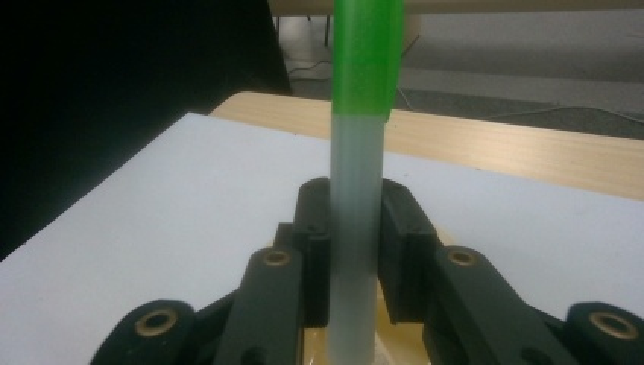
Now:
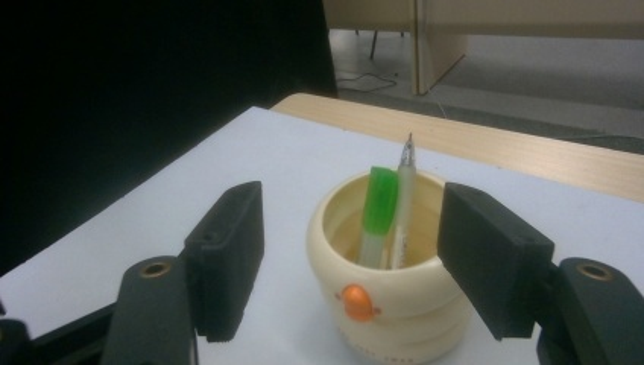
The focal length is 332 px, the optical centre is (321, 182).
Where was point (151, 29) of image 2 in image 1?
[44, 27]
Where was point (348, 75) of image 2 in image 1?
[303, 64]
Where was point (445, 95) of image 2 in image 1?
[404, 77]
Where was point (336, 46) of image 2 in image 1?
[288, 34]
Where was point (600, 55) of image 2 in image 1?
[547, 28]
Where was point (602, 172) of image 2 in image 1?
[591, 163]
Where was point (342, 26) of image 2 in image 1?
[290, 13]
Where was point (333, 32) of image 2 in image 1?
[283, 20]
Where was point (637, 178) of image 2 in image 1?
[630, 168]
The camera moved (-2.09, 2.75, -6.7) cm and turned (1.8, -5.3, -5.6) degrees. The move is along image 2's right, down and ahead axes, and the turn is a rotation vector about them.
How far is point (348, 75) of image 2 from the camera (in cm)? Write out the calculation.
In image 1: (303, 64)
Lens distortion: small
With the camera's turn undone = (303, 64) rotated by (-1.8, 5.3, 5.6) degrees = (345, 76)
Disparity in x = 345 - 348 = -3 px, too small to triangulate
Estimated depth ≈ 221.9 cm
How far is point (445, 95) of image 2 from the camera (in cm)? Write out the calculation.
In image 1: (404, 77)
Lens distortion: small
With the camera's turn undone = (404, 77) rotated by (-1.8, 5.3, 5.6) degrees = (446, 96)
Disparity in x = 446 - 445 = 1 px, too small to triangulate
Estimated depth ≈ 177.6 cm
